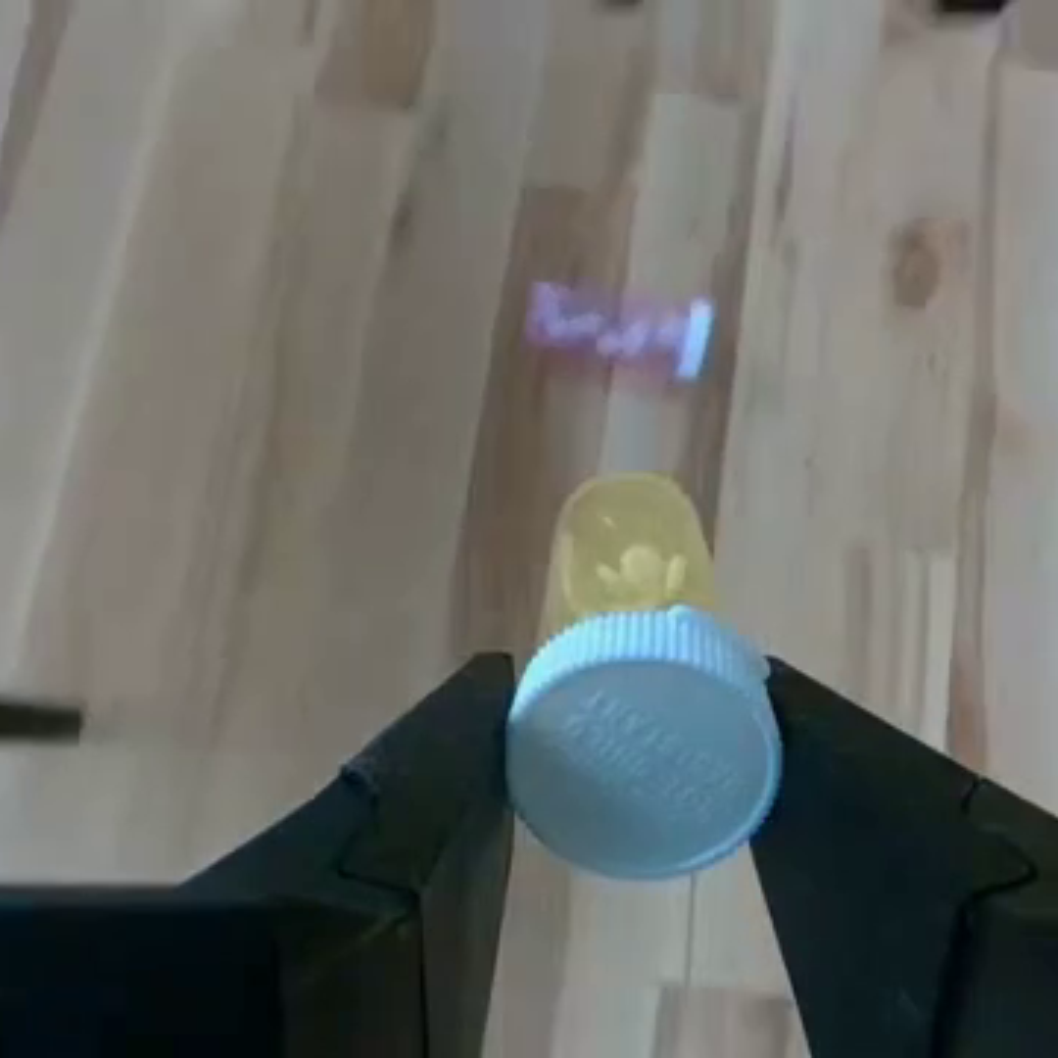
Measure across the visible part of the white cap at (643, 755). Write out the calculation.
True size ≈ 2.6 cm
Edge pixels: (628, 612), (656, 877)
Size in pixels = √((656 − 628)² + (877 − 612)²) = 266 px
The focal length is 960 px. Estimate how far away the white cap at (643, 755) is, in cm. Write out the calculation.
Distance from the camera = focal length × true size / size in pixels = 960 × 2.6 / 266 = 9.4 cm
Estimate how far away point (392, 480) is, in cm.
33.1
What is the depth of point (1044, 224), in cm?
37.0
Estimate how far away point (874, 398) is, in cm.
35.1
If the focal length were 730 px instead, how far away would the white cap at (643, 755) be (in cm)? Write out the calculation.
Distance from the camera = focal length × true size / size in pixels = 730 × 2.6 / 266 = 7.1 cm
